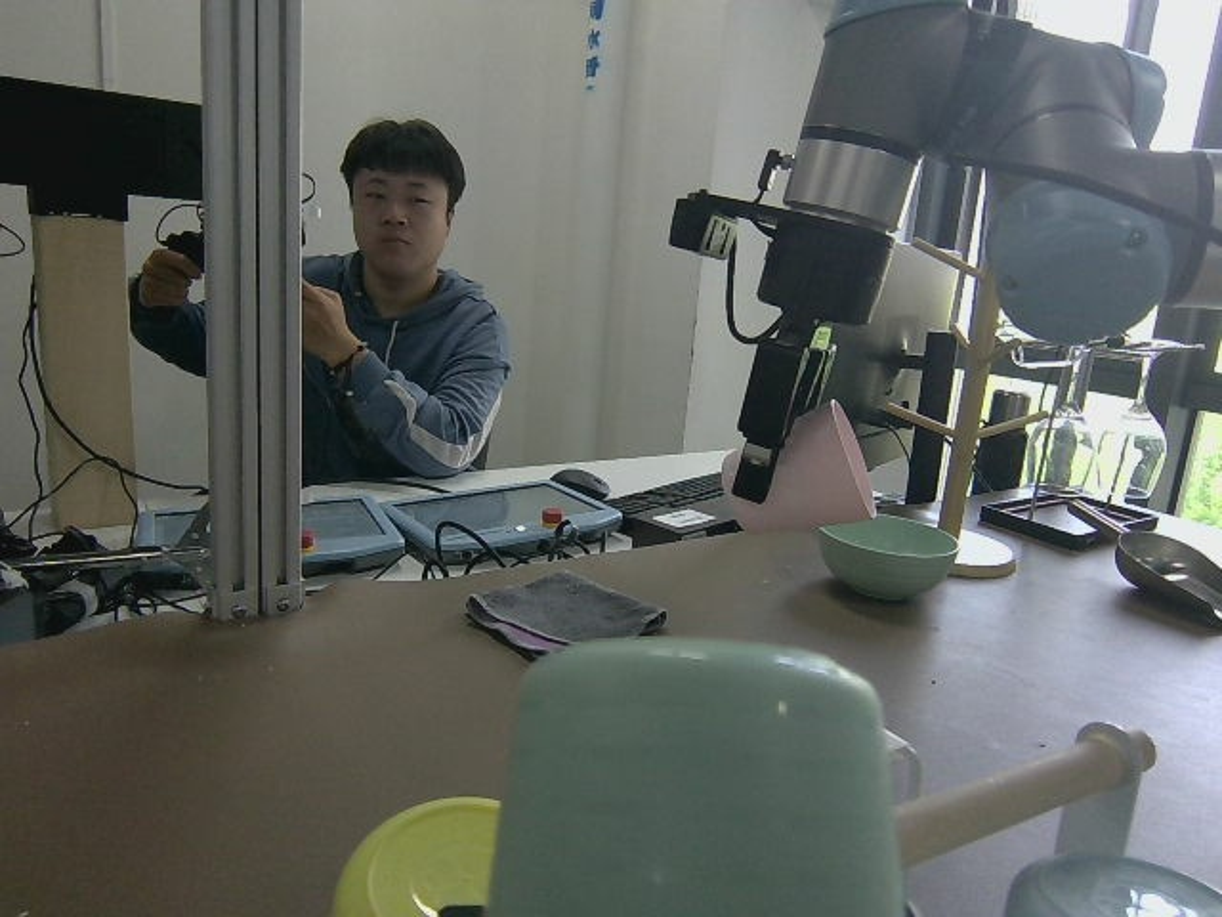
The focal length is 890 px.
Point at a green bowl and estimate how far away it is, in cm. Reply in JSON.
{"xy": [892, 558], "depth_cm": 80.7}
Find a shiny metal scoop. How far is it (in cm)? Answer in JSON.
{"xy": [1159, 564], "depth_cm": 94.8}
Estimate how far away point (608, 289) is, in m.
2.789
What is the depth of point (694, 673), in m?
0.091
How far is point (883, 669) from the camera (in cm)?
70.7
